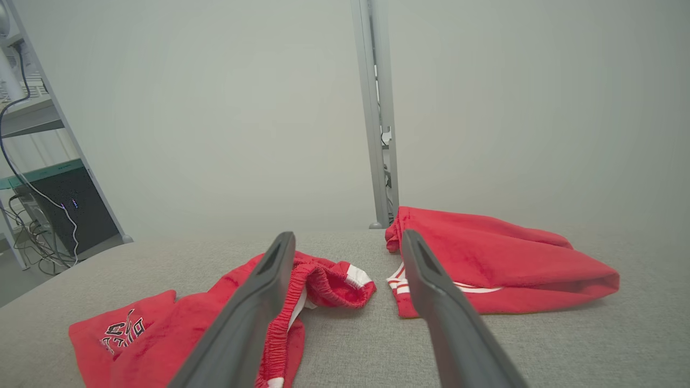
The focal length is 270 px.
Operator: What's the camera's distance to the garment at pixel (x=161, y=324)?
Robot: Approximately 239 mm
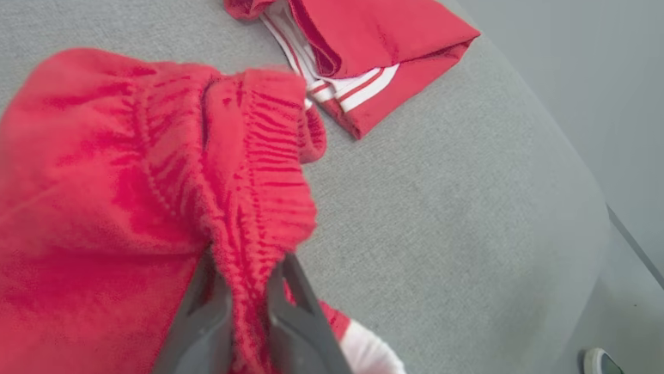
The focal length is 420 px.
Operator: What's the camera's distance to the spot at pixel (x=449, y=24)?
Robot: Approximately 426 mm
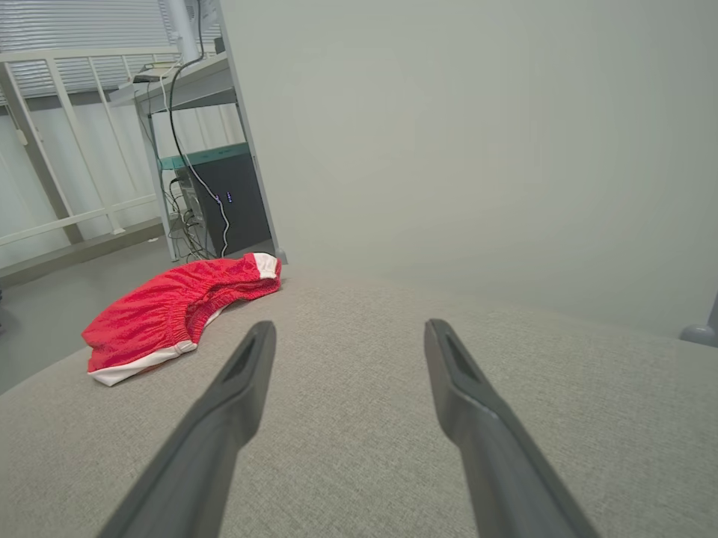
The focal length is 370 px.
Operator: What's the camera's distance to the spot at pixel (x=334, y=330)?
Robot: Approximately 374 mm
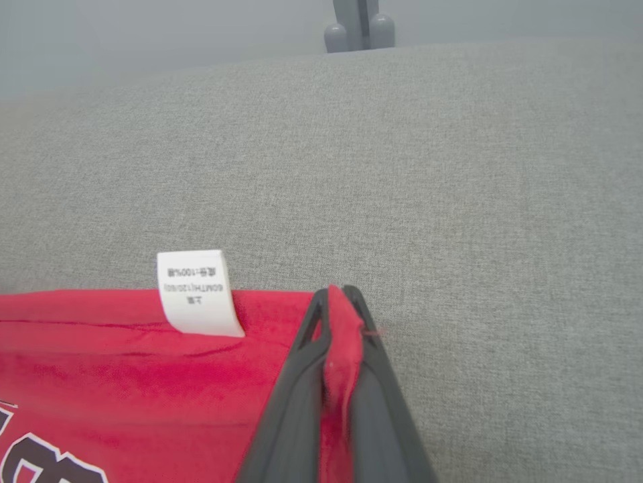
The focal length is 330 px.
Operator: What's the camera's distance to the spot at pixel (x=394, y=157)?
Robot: Approximately 218 mm
